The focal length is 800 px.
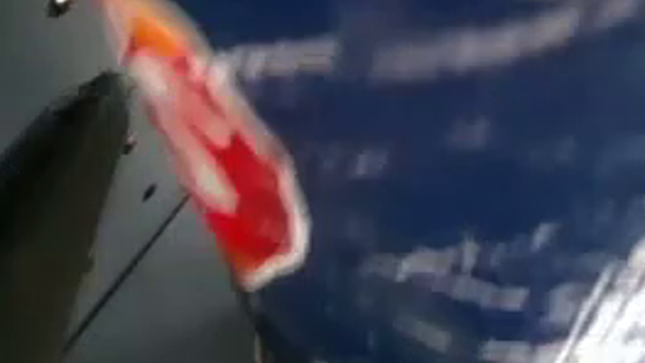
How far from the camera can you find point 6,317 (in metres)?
0.088

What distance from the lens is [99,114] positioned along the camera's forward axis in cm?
11.3

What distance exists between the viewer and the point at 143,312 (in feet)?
0.669

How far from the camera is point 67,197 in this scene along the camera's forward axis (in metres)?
0.103

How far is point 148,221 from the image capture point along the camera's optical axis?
8.00 inches

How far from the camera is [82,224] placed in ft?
0.357

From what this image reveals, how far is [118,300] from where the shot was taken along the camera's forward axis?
205mm

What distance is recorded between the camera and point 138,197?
0.194 metres

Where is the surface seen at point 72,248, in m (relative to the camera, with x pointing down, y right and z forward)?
(0.009, -0.032, 0.106)

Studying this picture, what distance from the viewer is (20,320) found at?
92 mm
